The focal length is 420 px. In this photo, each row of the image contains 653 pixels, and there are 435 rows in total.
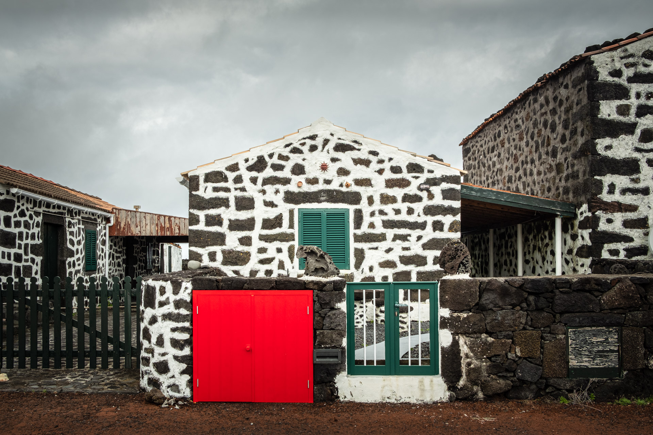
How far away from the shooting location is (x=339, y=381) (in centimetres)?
477

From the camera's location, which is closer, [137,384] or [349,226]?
[137,384]

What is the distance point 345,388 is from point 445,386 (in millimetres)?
1133

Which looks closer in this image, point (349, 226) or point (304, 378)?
point (304, 378)

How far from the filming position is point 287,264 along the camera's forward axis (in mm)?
7613

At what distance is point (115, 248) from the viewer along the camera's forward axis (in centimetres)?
1470

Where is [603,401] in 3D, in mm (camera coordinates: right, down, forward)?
(3134, 2081, 4730)

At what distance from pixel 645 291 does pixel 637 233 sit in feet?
11.3

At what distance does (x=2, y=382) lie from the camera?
5367 millimetres

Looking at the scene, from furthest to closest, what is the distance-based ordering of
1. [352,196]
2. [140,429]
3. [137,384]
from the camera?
[352,196]
[137,384]
[140,429]

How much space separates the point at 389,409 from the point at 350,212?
377 cm

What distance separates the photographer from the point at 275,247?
25.0ft

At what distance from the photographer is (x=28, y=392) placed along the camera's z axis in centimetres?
508

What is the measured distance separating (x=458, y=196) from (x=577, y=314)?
10.7ft

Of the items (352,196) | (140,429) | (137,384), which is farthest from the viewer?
(352,196)

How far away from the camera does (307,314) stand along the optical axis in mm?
4777

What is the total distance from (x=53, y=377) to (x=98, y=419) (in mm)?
1719

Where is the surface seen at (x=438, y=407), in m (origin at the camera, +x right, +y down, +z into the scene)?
(1.24, 2.11, 4.63)

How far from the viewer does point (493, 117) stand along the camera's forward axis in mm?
12250

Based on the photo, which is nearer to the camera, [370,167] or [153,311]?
[153,311]

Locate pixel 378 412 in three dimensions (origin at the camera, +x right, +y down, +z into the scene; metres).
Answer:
(0.57, 2.12, 4.54)

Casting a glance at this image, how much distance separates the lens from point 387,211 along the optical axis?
764 cm

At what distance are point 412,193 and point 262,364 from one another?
4207mm
